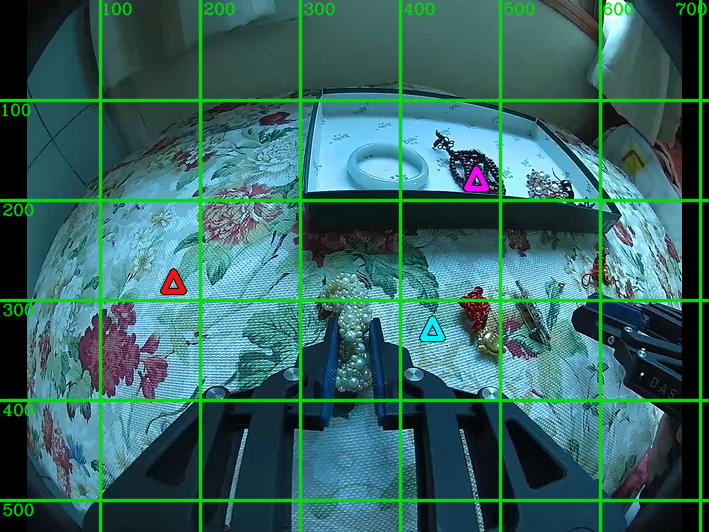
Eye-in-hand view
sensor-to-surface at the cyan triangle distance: 5.2 inches.
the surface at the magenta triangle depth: 8.2 inches.
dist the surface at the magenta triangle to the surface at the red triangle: 10.5 inches.
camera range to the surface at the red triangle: 5.7 inches.
